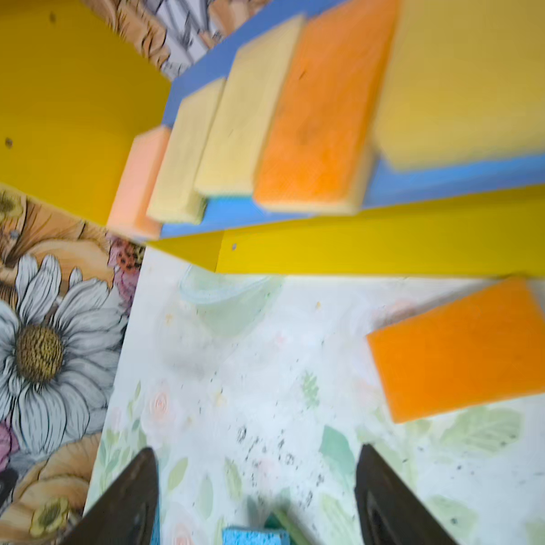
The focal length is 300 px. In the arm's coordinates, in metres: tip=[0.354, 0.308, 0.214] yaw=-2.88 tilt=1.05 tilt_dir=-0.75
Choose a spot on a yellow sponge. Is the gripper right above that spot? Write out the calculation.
Yellow sponge: at (498, 69)
Where the gripper would land: (432, 431)
Gap right in the image ≈ 0.085 m
Gap up in the image ≈ 0.118 m
Image right, in the arm's axes = (cos(yaw), sin(yaw)) = (cos(-2.88), sin(-2.88)) = (-0.966, -0.259)
Image up, in the arm's axes = (-sin(yaw), cos(yaw)) = (0.259, -0.966)
Move = gap right · image right + gap up · image up = 0.085 · (-0.966, -0.259) + 0.118 · (0.259, -0.966) = (-0.052, -0.136) m
New position = tip + move = (0.354, 0.308) + (-0.052, -0.136) = (0.302, 0.172) m
Length of the move = √((-0.052)² + (-0.136)²) = 0.146 m
Lined up (within 0.02 m)? 0.146 ≥ 0.02, so no
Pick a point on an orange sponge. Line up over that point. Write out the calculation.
Orange sponge: at (480, 350)
Where the gripper would land: (432, 431)
Gap right in the image ≈ 0.045 m
Gap up in the image ≈ 0.050 m
Image right, in the arm's axes = (cos(yaw), sin(yaw)) = (cos(-2.88), sin(-2.88)) = (-0.966, -0.259)
Image up, in the arm's axes = (-sin(yaw), cos(yaw)) = (0.259, -0.966)
Move = gap right · image right + gap up · image up = 0.045 · (-0.966, -0.259) + 0.050 · (0.259, -0.966) = (-0.031, -0.060) m
New position = tip + move = (0.354, 0.308) + (-0.031, -0.060) = (0.323, 0.248) m
Length of the move = √((-0.031)² + (-0.060)²) = 0.068 m
Lined up already (within 0.02 m)? 0.068 ≥ 0.02, so no
